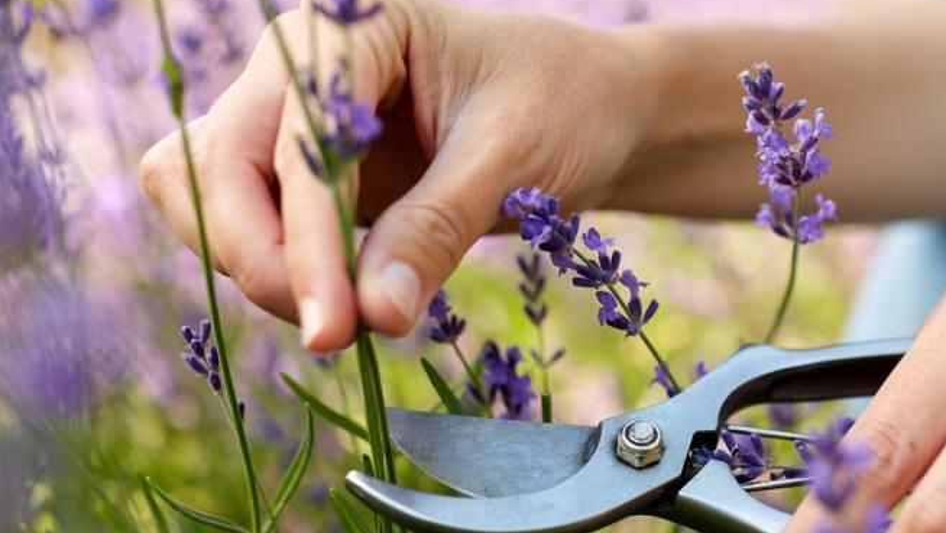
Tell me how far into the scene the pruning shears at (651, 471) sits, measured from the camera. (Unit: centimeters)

43

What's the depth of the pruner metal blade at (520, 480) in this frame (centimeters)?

43

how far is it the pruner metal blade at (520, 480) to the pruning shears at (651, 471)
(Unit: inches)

1

